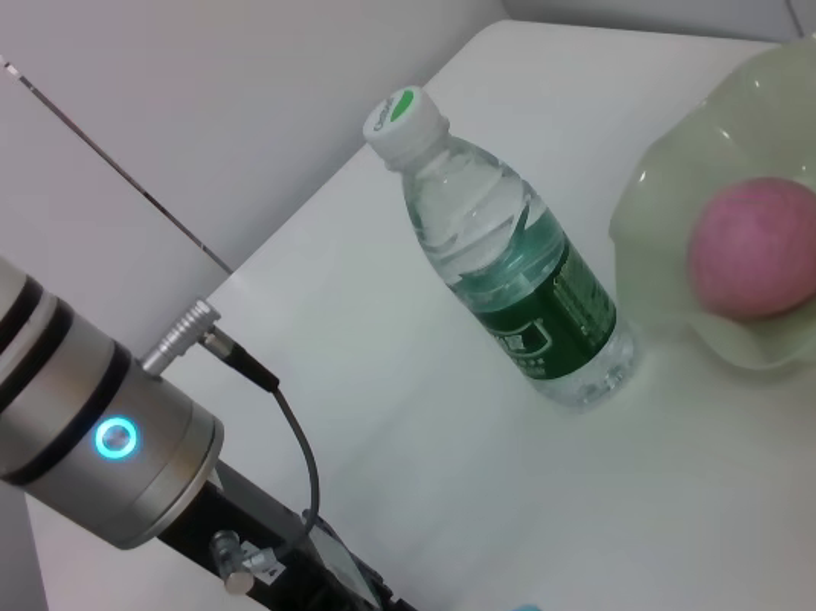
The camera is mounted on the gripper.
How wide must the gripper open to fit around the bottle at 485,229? approx. 5.7 centimeters
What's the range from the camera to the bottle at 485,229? approx. 39.8 centimeters
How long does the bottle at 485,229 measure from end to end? approx. 17.7 centimeters
